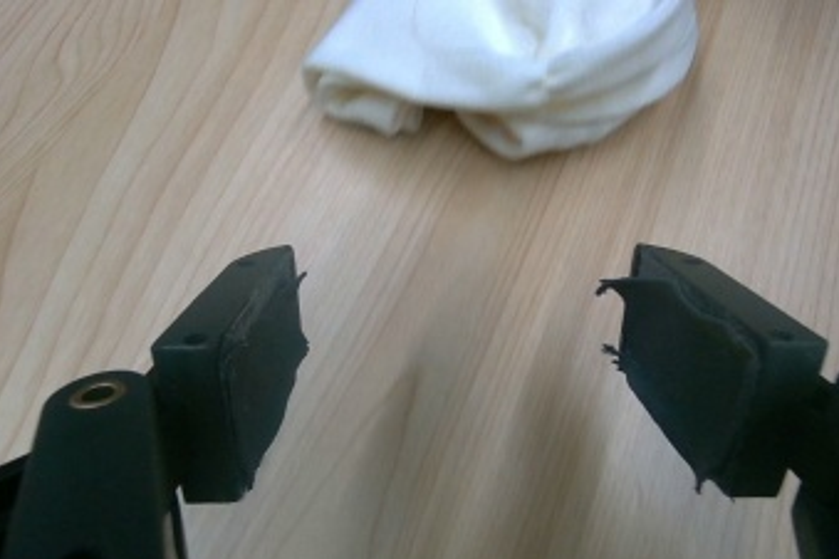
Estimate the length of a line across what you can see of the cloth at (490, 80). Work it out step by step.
Real size ≈ 10.1 cm
Edge pixels: (305, 80), (681, 80)
Apparent size = 681 - 305 = 376 px
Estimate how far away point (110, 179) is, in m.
0.162
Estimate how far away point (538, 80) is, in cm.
12.5
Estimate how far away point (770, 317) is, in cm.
7.4
